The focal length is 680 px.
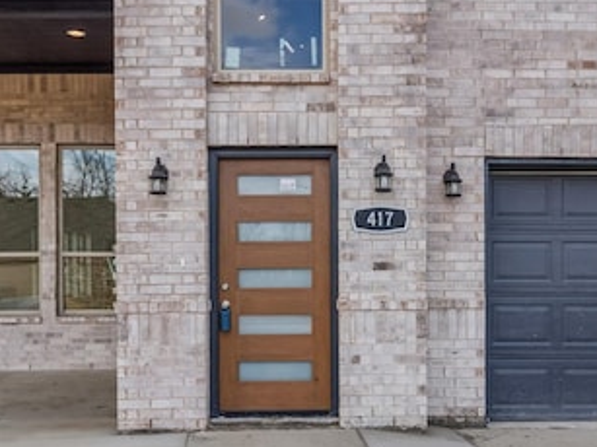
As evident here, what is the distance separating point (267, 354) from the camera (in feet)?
19.2

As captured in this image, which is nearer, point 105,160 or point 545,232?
point 545,232

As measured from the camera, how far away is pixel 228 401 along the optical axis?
5.79m

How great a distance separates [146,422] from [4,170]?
4873mm

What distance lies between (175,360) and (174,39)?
2722 mm

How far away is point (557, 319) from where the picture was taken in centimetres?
643

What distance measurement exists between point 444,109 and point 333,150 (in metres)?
1.15

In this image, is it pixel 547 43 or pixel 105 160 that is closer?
pixel 547 43

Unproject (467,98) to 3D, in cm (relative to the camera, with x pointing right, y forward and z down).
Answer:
(151, 632, -113)

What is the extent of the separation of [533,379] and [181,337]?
3.28 meters

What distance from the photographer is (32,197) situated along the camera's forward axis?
8.88 meters

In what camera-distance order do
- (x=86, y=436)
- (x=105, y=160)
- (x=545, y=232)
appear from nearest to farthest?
(x=86, y=436) → (x=545, y=232) → (x=105, y=160)

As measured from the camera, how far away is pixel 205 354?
5.65m

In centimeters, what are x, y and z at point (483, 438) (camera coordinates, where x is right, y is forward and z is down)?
(154, 577, 182)

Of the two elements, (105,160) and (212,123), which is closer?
(212,123)

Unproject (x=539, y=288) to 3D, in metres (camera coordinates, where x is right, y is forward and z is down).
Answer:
(2.21, 6.44, 0.61)

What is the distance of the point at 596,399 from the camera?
643 centimetres

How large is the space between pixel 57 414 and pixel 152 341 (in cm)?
147

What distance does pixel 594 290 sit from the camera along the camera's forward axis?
648 centimetres

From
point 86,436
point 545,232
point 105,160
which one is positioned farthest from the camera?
point 105,160

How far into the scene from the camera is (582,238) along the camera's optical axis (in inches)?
256

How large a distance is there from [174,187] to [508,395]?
360cm

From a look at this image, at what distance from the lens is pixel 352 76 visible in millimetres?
5887
